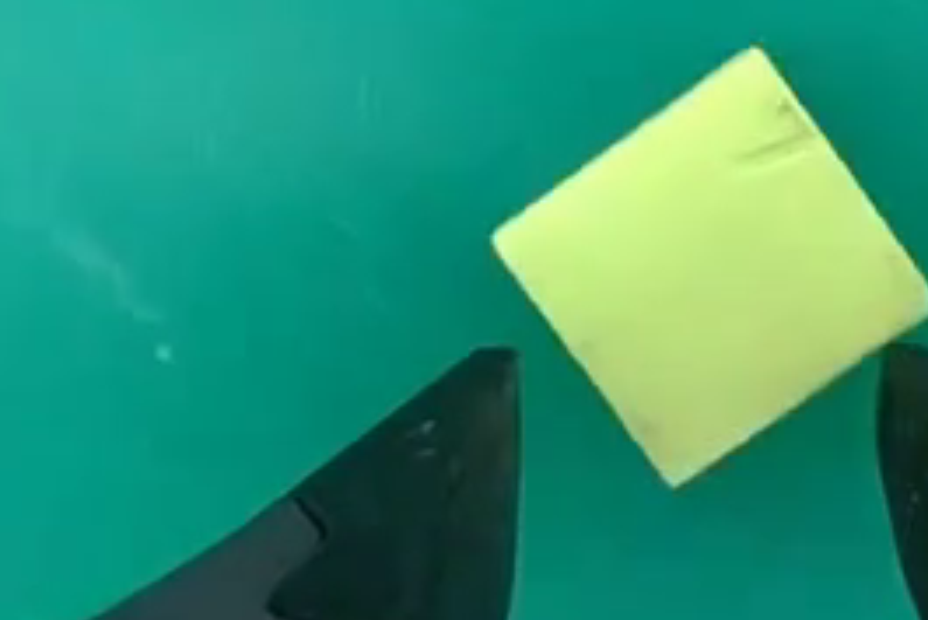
I'm about to grab the yellow-green cube. How wide is it? Tell me briefly. Around 3.1 cm across.
